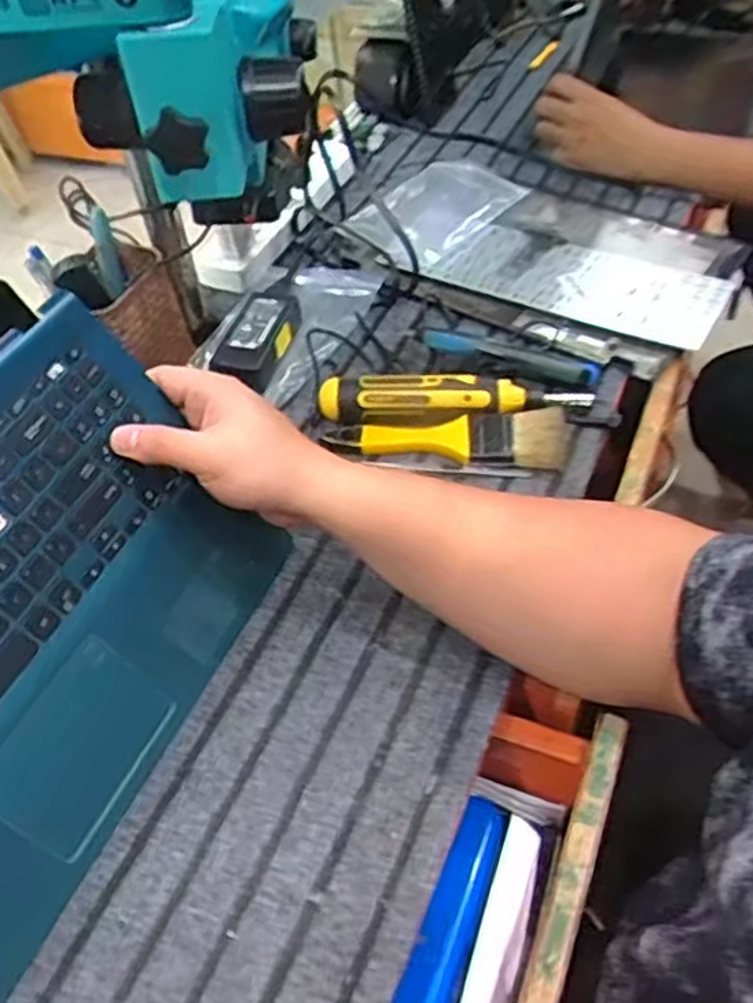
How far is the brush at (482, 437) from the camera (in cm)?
62.9
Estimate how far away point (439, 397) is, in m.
0.62
